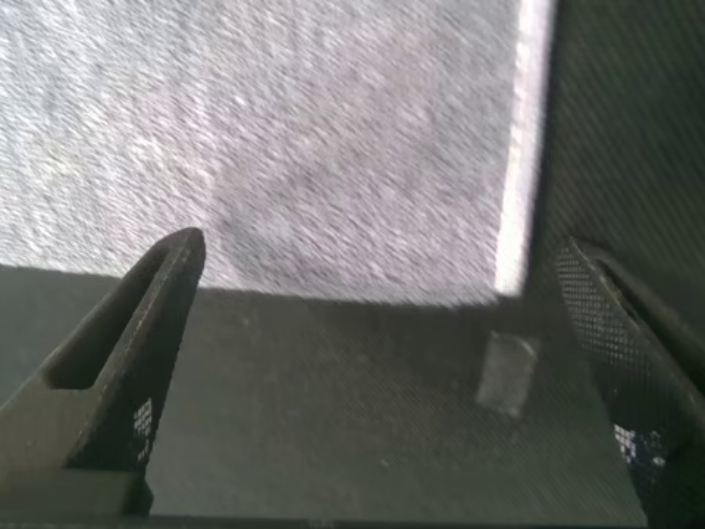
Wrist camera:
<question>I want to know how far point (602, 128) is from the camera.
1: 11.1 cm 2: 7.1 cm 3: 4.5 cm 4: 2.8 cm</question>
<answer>1</answer>
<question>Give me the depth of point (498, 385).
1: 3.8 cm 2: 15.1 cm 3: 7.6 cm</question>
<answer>2</answer>
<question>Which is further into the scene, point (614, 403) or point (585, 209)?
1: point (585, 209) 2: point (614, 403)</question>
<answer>1</answer>
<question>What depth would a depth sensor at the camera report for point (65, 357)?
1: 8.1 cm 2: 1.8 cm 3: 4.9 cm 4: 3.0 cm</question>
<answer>1</answer>
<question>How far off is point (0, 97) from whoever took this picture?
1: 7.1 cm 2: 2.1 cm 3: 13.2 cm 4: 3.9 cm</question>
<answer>3</answer>
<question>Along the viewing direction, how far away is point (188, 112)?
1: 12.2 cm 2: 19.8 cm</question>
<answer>1</answer>
